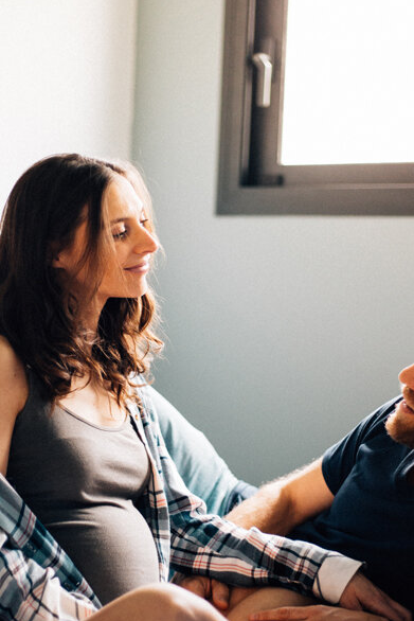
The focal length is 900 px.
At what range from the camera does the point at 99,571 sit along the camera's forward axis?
4.64 feet

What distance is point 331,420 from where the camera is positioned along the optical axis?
2.49 m

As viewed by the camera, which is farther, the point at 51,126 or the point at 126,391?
the point at 51,126

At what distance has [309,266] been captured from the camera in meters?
2.54

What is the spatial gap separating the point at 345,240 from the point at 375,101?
43cm

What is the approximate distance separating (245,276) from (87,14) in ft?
3.02

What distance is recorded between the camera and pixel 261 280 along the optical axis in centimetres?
263

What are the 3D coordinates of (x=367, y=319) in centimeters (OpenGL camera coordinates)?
(43, -2, -244)

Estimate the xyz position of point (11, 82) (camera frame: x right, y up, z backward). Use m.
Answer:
(-0.54, 0.63, -2.47)

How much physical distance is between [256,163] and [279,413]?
2.47ft

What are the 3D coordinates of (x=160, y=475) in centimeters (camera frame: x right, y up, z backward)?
(-8, -30, -161)

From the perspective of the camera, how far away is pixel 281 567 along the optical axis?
160cm

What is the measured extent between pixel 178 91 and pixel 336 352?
971mm

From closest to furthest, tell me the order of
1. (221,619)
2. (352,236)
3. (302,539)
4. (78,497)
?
1. (221,619)
2. (78,497)
3. (302,539)
4. (352,236)

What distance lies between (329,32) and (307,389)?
3.44 ft

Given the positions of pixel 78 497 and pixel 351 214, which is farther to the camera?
pixel 351 214

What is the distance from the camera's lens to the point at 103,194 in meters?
1.55

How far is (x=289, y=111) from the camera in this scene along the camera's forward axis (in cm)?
275

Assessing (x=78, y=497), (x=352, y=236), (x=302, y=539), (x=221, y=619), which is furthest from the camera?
(x=352, y=236)

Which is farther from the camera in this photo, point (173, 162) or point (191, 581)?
point (173, 162)

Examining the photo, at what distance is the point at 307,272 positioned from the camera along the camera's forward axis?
2540 millimetres

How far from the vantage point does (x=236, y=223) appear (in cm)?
268

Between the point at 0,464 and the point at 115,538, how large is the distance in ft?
0.77
